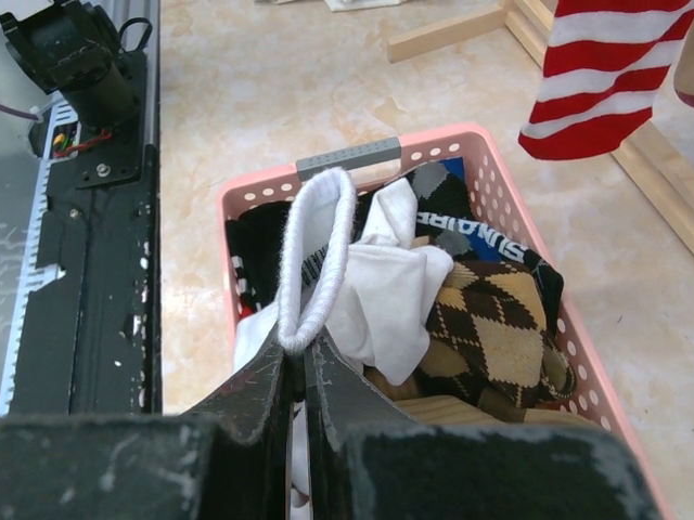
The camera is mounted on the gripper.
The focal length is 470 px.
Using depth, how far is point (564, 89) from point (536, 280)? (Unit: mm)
~109mm
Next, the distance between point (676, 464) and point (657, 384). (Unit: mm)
~52mm
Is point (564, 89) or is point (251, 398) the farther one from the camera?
Point (564, 89)
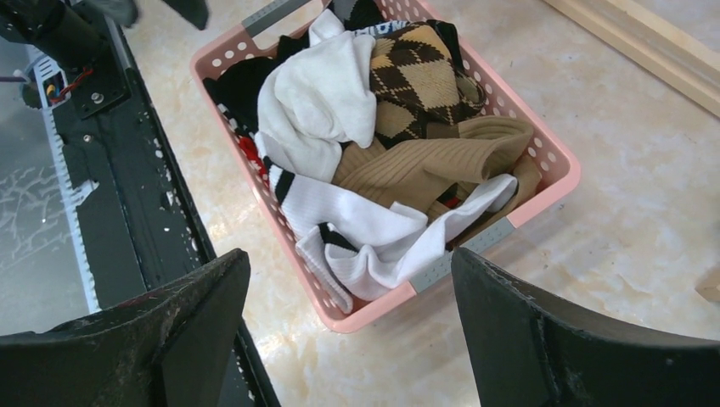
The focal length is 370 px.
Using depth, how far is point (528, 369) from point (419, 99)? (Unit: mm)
~225mm
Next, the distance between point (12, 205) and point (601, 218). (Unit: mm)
~634mm
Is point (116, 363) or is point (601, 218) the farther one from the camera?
Point (601, 218)
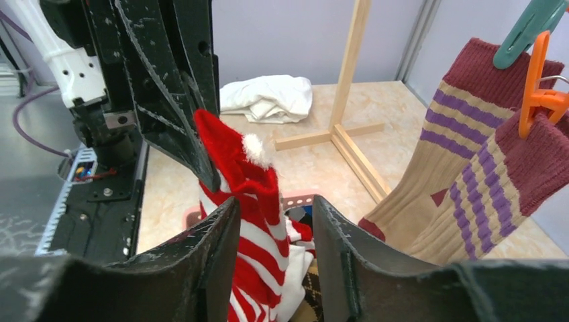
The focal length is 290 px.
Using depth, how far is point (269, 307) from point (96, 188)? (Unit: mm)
~448mm
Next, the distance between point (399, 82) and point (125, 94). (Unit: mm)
~853mm
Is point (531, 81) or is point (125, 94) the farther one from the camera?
Point (125, 94)
